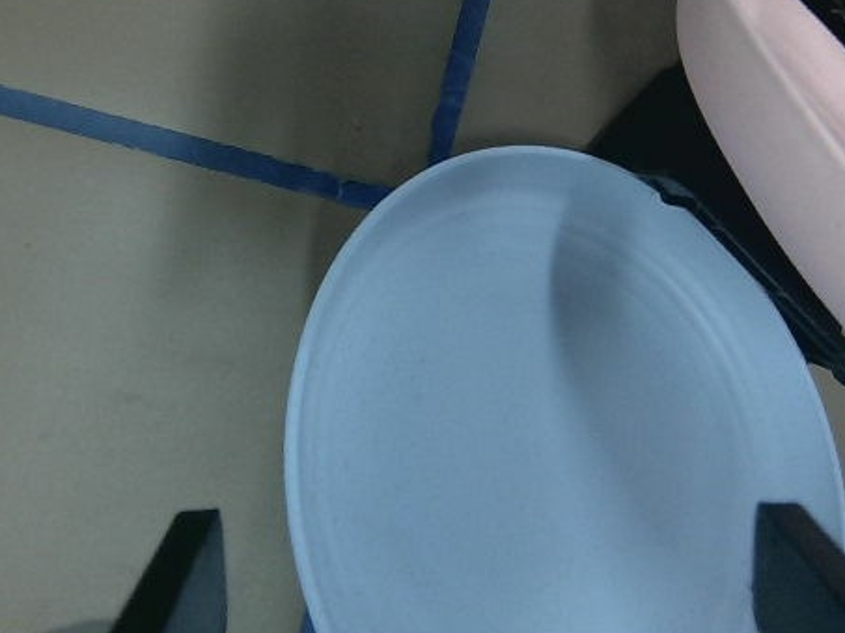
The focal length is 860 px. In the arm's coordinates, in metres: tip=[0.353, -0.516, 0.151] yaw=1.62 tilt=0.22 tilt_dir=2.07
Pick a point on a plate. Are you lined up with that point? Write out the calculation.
Plate: at (553, 400)
Spot straight below the gripper: (388, 393)
Error right in the image ≈ 0.059 m
Error up in the image ≈ -0.009 m
Image right, in the arm's axes = (cos(yaw), sin(yaw)) = (cos(1.62), sin(1.62)) = (-0.049, 0.999)
Image up, in the arm's axes = (-sin(yaw), cos(yaw)) = (-0.999, -0.049)
Move = error right · image right + error up · image up = 0.059 · (-0.049, 0.999) + (-0.009) · (-0.999, -0.049) = (0.006, 0.059) m
Goal = tip + move = (0.353, -0.516) + (0.006, 0.059) = (0.359, -0.457) m
Distance to move = √(0.006² + 0.059²) = 0.059 m
Lined up (within 0.02 m)? 0.059 ≥ 0.02, so no
